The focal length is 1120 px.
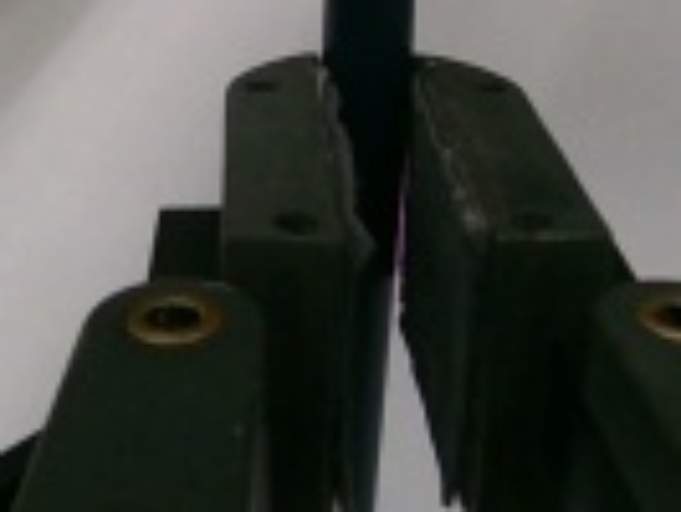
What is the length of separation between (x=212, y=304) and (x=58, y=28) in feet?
0.64

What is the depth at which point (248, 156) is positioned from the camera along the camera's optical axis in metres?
0.09

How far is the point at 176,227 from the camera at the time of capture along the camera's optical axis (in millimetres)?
95

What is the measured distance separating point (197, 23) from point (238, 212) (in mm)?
179

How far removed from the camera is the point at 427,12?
0.820 feet

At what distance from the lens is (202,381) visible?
0.221 ft

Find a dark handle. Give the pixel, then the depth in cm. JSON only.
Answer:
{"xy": [371, 12], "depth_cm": 8.9}

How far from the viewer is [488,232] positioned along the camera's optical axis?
0.08m

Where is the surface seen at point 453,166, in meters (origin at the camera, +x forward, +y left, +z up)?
(0.087, -0.009, 0.007)

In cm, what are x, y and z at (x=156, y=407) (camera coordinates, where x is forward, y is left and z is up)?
(6.6, 1.1, -0.9)

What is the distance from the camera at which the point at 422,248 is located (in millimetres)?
93

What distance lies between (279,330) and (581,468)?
24 millimetres

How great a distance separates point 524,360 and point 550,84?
0.537 ft

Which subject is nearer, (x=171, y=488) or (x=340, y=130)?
(x=171, y=488)

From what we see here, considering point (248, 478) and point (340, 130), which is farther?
point (340, 130)

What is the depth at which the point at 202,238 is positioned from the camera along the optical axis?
9.3 centimetres

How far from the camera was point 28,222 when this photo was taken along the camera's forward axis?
21.9cm
